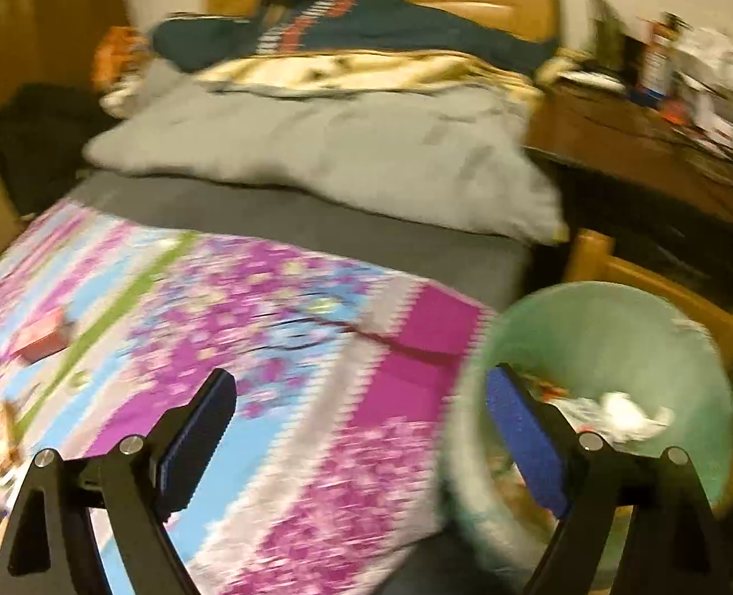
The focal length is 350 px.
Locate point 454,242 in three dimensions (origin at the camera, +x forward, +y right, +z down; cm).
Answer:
(41.1, 10.8, -6.7)

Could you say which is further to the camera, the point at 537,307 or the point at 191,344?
the point at 191,344

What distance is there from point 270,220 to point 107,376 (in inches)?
12.70

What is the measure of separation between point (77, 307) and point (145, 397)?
29.4 cm

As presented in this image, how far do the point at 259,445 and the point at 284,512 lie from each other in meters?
0.063

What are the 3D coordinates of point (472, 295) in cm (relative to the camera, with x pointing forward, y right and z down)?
(35.7, 11.3, -0.2)

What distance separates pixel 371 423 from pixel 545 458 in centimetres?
20.9

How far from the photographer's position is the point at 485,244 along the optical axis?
0.405 meters

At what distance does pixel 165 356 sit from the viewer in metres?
0.342

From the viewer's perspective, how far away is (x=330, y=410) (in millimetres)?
277

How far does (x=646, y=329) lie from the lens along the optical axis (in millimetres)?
249

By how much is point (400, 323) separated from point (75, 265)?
0.667 meters

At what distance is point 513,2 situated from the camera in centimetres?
65.1

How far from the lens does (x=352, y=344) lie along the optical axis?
1.047 ft

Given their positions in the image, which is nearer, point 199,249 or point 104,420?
point 104,420

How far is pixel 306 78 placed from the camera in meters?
0.640

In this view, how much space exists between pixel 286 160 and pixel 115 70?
1641mm

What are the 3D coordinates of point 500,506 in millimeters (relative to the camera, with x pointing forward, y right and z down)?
(165, 78, 123)

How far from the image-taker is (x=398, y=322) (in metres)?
0.331

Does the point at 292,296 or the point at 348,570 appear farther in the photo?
the point at 292,296

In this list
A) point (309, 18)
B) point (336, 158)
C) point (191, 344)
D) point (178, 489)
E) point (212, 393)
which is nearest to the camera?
point (178, 489)

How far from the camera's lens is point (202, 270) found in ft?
1.443

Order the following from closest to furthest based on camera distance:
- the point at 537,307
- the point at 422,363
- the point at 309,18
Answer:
the point at 537,307 < the point at 422,363 < the point at 309,18
